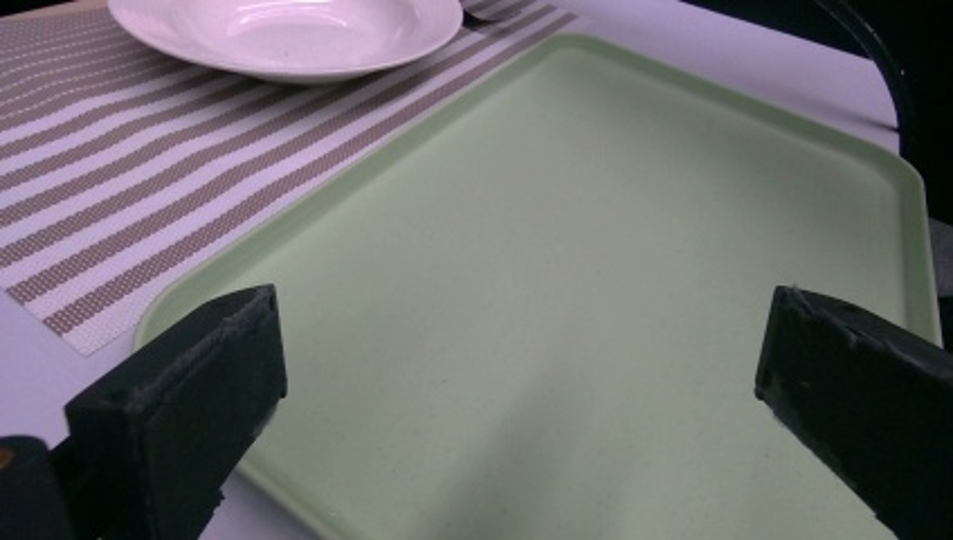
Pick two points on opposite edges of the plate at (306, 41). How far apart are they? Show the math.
True size ~ 16.3 cm
Edges: (142, 41), (448, 41)
Apparent size = 448 - 142 = 306 px
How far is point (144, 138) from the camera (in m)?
0.251
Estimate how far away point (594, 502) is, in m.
0.157
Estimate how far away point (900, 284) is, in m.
0.248
